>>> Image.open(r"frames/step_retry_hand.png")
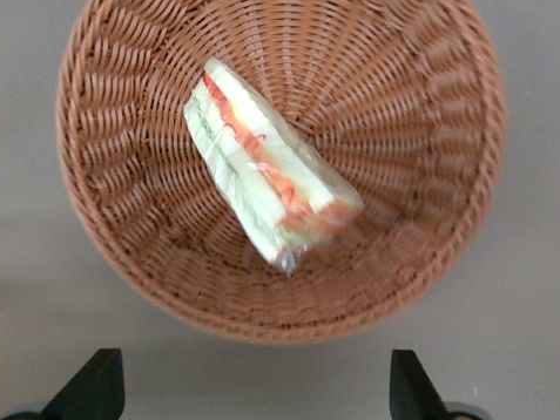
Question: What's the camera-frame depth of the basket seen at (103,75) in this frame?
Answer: Approx. 303 mm.

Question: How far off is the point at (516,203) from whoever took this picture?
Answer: Approx. 365 mm.

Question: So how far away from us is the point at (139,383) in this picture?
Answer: Approx. 428 mm.

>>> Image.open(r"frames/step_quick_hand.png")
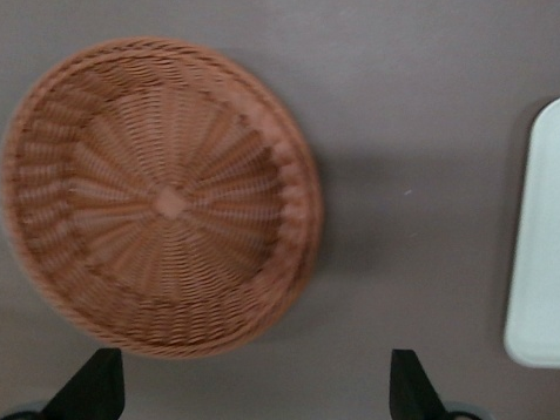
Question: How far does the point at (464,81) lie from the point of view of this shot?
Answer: Approx. 397 mm.

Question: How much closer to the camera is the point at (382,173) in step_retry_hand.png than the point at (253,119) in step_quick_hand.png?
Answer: 57 mm.

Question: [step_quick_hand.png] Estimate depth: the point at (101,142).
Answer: Approx. 442 mm.

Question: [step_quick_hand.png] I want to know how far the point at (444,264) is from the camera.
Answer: Approx. 443 mm.

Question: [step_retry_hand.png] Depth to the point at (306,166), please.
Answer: Approx. 243 mm.

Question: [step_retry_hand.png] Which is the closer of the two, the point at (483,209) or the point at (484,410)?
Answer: The point at (483,209).

